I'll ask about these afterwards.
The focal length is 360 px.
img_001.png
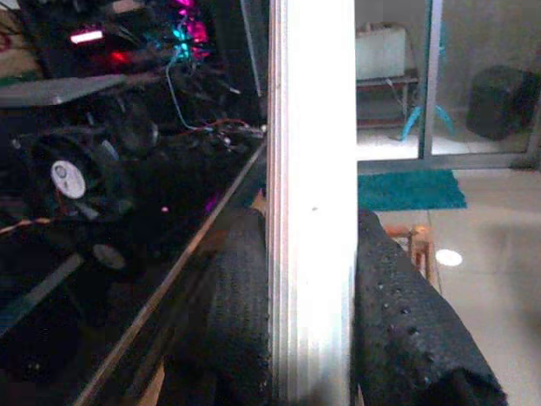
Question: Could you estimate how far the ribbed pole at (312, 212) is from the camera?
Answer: 7 centimetres

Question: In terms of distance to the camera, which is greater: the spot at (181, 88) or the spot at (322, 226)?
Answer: the spot at (181, 88)

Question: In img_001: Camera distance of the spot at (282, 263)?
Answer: 7 centimetres

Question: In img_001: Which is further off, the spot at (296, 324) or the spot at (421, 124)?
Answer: the spot at (421, 124)

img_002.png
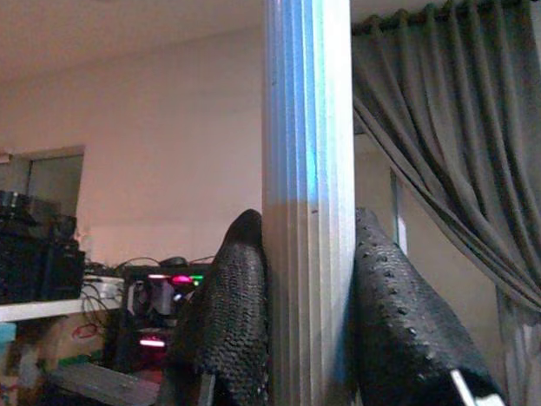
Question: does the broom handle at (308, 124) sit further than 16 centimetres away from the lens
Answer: no

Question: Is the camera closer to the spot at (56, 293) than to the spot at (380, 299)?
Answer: no

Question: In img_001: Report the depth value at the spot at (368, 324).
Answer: 6 centimetres

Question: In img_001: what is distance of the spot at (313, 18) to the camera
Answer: 8 centimetres

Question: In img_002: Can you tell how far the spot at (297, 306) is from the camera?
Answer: 7 centimetres

